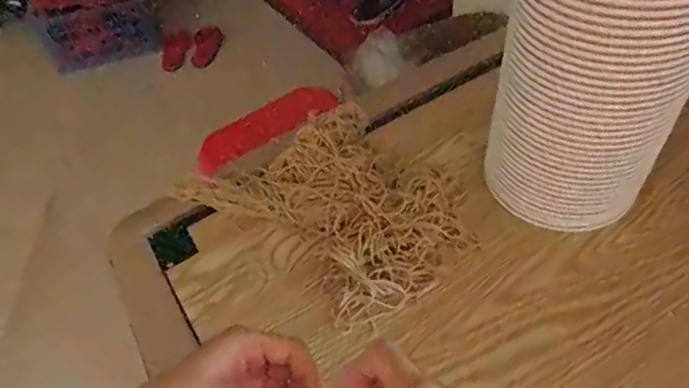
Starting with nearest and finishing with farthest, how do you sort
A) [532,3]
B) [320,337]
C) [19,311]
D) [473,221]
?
[532,3], [320,337], [473,221], [19,311]

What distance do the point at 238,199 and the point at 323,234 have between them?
11.5 centimetres

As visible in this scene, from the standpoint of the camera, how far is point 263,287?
1.814 feet

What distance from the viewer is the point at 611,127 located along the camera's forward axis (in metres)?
0.509

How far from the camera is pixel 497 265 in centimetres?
54.8

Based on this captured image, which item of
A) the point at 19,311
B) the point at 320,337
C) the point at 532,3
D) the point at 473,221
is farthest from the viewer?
the point at 19,311

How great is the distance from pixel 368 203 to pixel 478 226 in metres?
0.120

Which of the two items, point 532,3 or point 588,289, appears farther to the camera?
point 588,289

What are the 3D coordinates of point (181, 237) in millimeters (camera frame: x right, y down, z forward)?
(-184, 49, 604)

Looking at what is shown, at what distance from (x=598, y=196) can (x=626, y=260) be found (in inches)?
2.71

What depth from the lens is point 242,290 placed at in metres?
0.554

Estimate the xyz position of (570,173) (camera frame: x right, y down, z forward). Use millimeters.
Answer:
(227, -20, 542)

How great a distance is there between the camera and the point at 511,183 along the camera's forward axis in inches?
22.17

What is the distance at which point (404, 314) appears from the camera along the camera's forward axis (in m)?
0.520

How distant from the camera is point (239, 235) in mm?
590

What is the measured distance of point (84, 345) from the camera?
2.446 ft

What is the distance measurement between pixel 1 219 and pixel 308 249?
43.4cm

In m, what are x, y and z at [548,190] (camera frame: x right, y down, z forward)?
(0.209, -0.003, 0.554)

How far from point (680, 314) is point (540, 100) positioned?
23.5 centimetres

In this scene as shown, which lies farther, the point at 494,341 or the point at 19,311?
the point at 19,311

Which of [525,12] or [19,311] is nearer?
[525,12]

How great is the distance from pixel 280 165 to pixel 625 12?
37.4 centimetres

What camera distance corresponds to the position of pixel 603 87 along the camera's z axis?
0.494 metres
